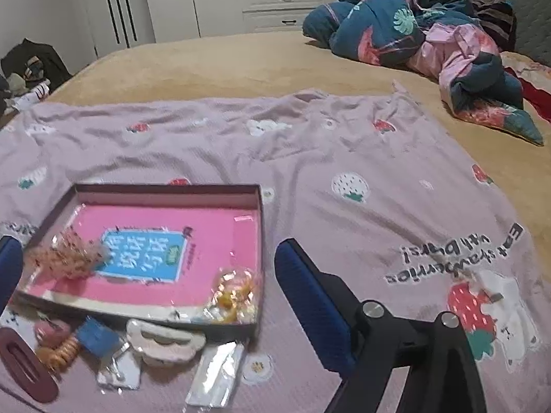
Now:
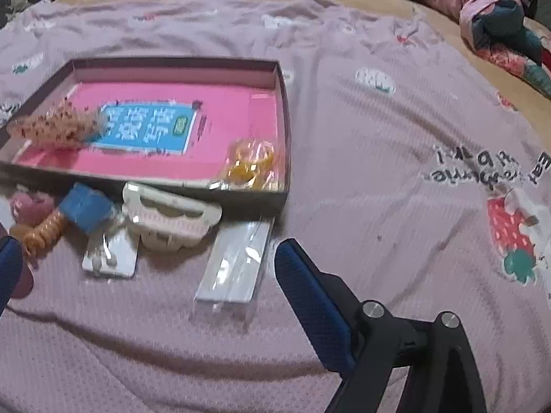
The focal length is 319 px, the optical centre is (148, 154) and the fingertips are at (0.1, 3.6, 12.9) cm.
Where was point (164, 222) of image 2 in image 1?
[160, 349]
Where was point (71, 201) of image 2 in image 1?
[85, 333]
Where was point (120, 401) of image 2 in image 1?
out of view
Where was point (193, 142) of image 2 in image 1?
[184, 270]
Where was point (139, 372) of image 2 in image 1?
out of view
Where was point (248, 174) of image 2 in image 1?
[229, 302]
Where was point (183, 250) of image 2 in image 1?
[176, 366]
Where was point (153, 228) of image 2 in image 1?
[151, 355]
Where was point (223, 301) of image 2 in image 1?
[206, 407]
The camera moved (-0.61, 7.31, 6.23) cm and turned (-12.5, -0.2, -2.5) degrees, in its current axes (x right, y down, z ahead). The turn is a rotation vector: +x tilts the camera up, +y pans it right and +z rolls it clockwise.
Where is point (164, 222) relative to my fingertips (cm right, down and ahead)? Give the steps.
In image 1: (160, 349)
Lens distortion: too large to triangulate
Depth ≈ 22.6 cm
Right of the camera = (x - centre x) · depth / focal length = (164 - 148) · 22.6 / 319 = 1.1 cm
Down from the camera = (y - centre y) · depth / focal length = (222 - 154) · 22.6 / 319 = 4.8 cm
From the fingertips = (right, down, depth) - fingertips = (1.1, 4.8, 22.6) - (0.1, 3.6, 12.9) = (1.0, 1.2, 9.7) cm
Is that point where the fingertips would close? no
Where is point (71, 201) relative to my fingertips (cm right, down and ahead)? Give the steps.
In image 1: (85, 333)
Lens distortion: too large to triangulate
Depth ≈ 24.6 cm
Right of the camera ≈ -6.1 cm
Down from the camera ≈ 3.8 cm
From the fingertips = (right, down, depth) - fingertips = (-6.1, 3.8, 24.6) - (0.1, 3.6, 12.9) = (-6.2, 0.2, 11.7) cm
Is that point where the fingertips would close? no
